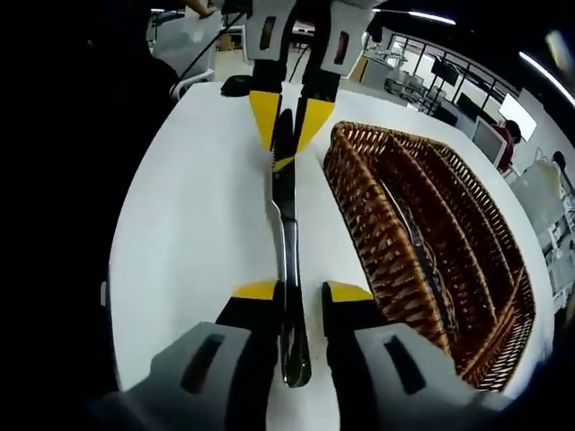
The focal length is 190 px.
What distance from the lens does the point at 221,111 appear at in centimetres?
27.2

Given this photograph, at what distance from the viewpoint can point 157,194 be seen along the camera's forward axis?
0.148 m

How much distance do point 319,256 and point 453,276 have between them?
0.132 m

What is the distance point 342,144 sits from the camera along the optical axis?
171 millimetres

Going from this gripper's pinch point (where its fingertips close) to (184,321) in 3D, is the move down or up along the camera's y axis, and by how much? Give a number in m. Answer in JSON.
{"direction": "down", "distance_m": 0.023}

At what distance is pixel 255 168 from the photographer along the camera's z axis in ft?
0.640

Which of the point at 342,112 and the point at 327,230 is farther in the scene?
the point at 342,112

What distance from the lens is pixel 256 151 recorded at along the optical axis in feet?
0.705

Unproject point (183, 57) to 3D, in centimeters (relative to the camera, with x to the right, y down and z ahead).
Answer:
(-49.4, -63.3, 53.2)

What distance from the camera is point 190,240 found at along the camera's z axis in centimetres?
12.9

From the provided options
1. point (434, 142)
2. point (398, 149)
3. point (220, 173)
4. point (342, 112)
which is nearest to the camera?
point (220, 173)

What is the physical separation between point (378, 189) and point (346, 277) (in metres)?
0.072

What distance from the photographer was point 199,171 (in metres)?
0.177

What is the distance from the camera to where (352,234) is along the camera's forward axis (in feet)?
0.531

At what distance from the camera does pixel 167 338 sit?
7.8cm

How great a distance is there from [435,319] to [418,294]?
0.069ft

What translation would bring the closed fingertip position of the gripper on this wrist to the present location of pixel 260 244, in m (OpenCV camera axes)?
(-0.039, -0.023, 0.013)

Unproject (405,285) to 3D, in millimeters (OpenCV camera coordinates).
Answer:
(69, 53, 99)

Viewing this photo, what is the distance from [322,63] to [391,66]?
5249mm

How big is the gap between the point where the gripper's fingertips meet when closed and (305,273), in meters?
0.008

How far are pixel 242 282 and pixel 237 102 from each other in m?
0.309

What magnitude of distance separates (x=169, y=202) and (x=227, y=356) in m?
0.147

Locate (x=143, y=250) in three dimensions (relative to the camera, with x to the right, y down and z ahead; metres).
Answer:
(-0.123, 0.039, 0.111)

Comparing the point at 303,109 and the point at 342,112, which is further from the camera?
the point at 342,112

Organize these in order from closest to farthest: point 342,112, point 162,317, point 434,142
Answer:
point 162,317
point 434,142
point 342,112

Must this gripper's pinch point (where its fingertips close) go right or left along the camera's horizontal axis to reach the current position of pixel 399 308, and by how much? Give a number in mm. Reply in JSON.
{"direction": "right", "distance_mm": 58}

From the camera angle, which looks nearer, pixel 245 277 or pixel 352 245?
pixel 245 277
